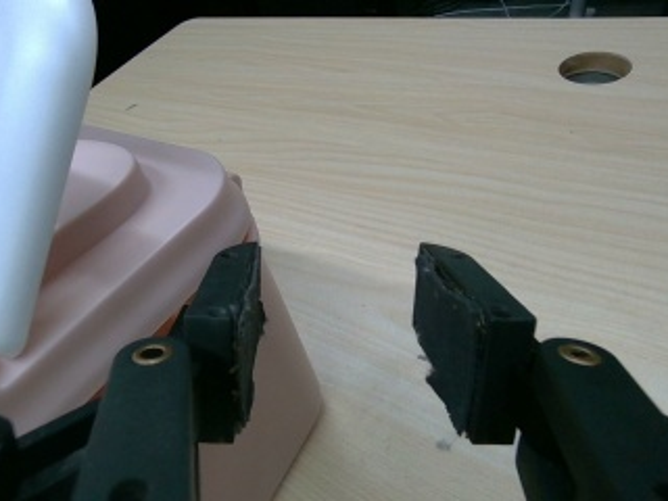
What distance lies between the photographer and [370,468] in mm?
209

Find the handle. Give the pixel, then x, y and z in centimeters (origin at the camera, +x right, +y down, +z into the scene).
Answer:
(15, 188), at (-6.2, -1.2, 8.3)

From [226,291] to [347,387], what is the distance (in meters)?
0.172

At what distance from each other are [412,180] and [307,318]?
0.130 meters

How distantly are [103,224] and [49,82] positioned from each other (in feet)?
0.151

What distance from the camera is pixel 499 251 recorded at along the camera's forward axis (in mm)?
275

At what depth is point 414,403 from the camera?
22.5 centimetres

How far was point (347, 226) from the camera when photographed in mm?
313

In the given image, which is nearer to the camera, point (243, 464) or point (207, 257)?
point (207, 257)

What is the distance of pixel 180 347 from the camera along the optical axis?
0.068 metres

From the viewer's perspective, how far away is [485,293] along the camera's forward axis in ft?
0.263

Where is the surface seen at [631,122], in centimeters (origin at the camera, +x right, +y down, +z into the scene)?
(20.4, -8.9, 32.6)

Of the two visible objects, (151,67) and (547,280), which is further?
(151,67)

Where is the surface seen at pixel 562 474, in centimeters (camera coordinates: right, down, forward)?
(3.1, 3.1, 6.4)

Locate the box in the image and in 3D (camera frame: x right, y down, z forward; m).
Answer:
[120,209], at (-0.060, -0.011, 0.123)

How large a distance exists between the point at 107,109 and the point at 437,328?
21.36 inches

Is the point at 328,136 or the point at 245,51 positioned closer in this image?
the point at 328,136

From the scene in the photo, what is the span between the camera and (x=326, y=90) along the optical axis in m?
0.437

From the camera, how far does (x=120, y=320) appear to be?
0.352ft
